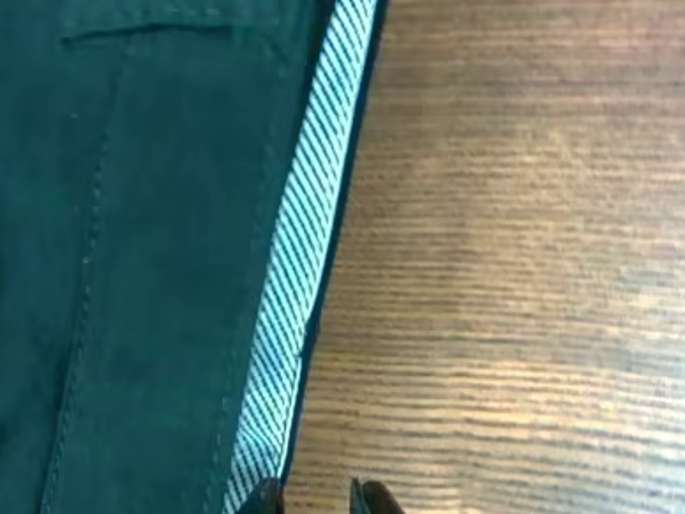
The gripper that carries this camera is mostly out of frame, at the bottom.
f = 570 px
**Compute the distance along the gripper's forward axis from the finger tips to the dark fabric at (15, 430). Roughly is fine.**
around 2 cm

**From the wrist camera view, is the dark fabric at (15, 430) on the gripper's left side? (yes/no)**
yes

